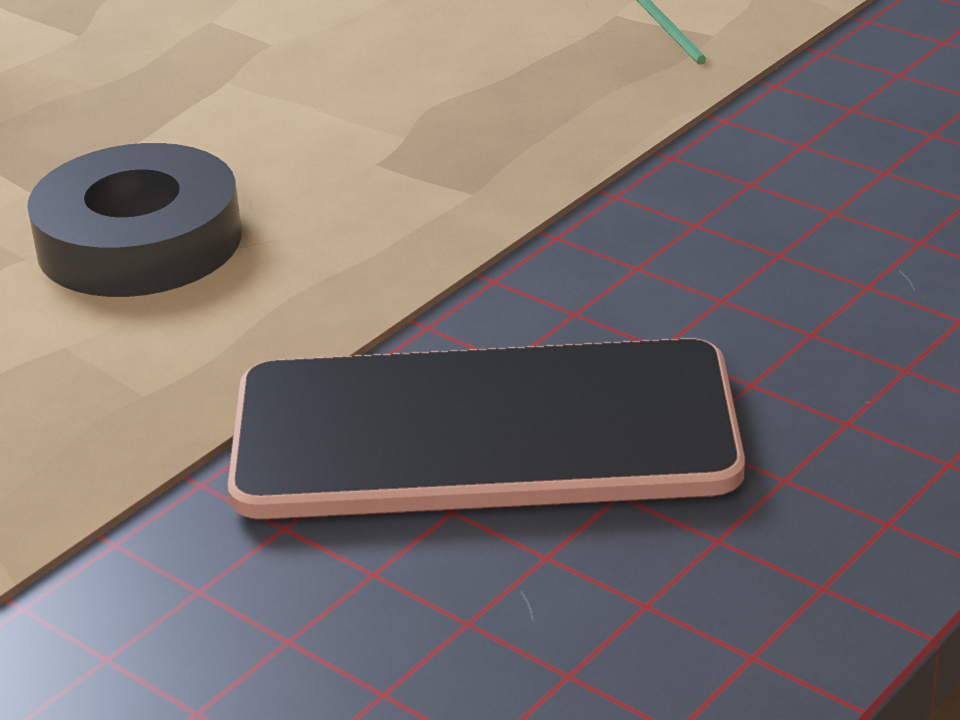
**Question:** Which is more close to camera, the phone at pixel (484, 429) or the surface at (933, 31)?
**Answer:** Closer: the phone at pixel (484, 429)

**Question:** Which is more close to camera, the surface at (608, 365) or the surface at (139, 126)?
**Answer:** Closer: the surface at (608, 365)

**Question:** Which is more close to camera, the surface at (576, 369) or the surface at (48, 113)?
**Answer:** Closer: the surface at (576, 369)

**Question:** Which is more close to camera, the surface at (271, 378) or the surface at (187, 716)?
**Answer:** Closer: the surface at (187, 716)

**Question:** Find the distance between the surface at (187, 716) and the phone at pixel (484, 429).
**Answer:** The distance is about 128 mm.

